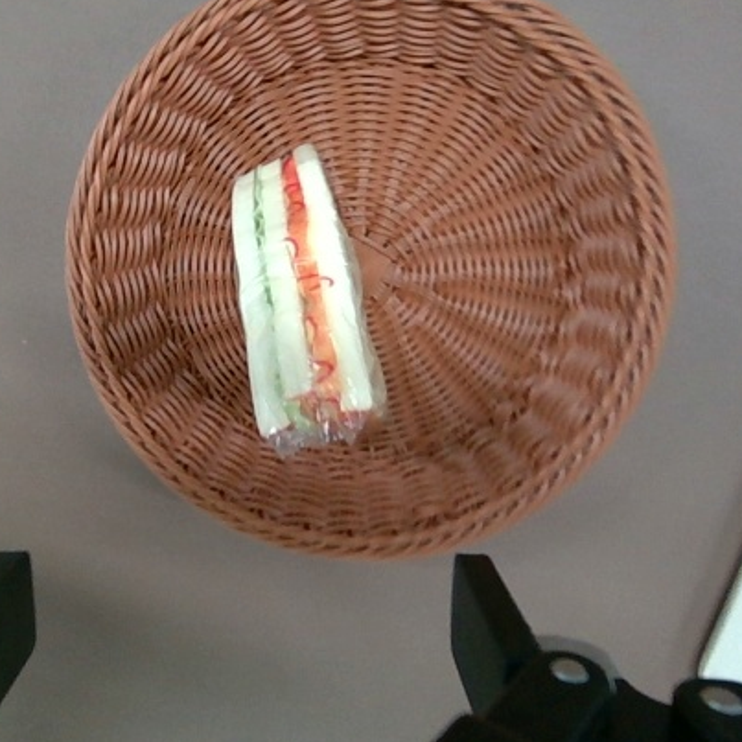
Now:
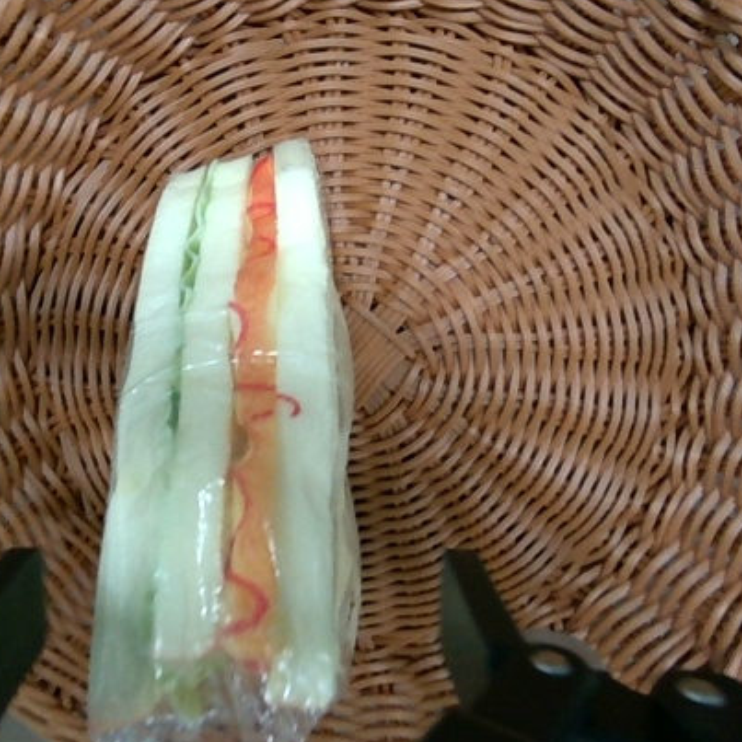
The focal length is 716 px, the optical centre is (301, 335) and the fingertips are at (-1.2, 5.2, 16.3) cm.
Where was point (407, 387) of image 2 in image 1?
[396, 279]
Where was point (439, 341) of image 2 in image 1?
[409, 247]
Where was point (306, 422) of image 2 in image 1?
[337, 287]
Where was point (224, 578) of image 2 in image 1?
[311, 361]
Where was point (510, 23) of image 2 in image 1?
[416, 53]
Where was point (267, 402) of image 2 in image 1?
[316, 281]
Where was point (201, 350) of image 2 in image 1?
[275, 264]
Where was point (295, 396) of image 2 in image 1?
[329, 276]
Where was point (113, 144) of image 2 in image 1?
[195, 166]
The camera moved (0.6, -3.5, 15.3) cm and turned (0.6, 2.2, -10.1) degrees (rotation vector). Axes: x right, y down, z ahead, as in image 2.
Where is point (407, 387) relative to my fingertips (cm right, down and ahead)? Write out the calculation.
In image 1: (396, 279)
Lens distortion: small
Without the rotation = (396, 279) rotated by (-0.6, -2.2, 10.1) degrees = (376, 302)
Parallax in y = 302 - 387 = -85 px
Pixels from centre = 302 - 335 = -33 px
Depth = (focal length * move down - pixels from centre * move ahead) / parallax = (716 * (-3.5) - (-33) * 15.3) / (-85) = (-2506 - (-504.9)) / (-85) = -2001.1 / (-85) = 23.5 cm
Right of the camera = (x - centre x) * depth / focal length = (407 - 301) * 23.5 / 716 = 3.5 cm
Down from the camera = (y - centre y) * depth / focal length = (387 - 335) * 23.5 / 716 = 1.7 cm
From the fingertips = (right, down, depth) - fingertips = (3.5, 1.7, 23.5) - (-1.2, 5.2, 16.3) = (4.7, -3.5, 7.2) cm
Would the fingertips close on that exact spot? no
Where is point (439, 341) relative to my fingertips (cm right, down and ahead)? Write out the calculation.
In image 1: (409, 247)
Lens distortion: small
Without the rotation = (409, 247) rotated by (-0.6, -2.2, 10.1) degrees = (394, 273)
Parallax in y = 273 - 341 = -68 px
Pixels from centre = 273 - 335 = -62 px
Depth = (focal length * move down - pixels from centre * move ahead) / parallax = (716 * (-3.5) - (-62) * 15.3) / (-68) = (-2506 - (-948.6)) / (-68) = -1557.4 / (-68) = 22.9 cm
Right of the camera = (x - centre x) * depth / focal length = (439 - 301) * 22.9 / 716 = 4.4 cm
Down from the camera = (y - centre y) * depth / focal length = (341 - 335) * 22.9 / 716 = 0.2 cm
From the fingertips = (right, down, depth) - fingertips = (4.4, 0.2, 22.9) - (-1.2, 5.2, 16.3) = (5.6, -5.0, 6.6) cm
Would the fingertips close on that exact spot? no
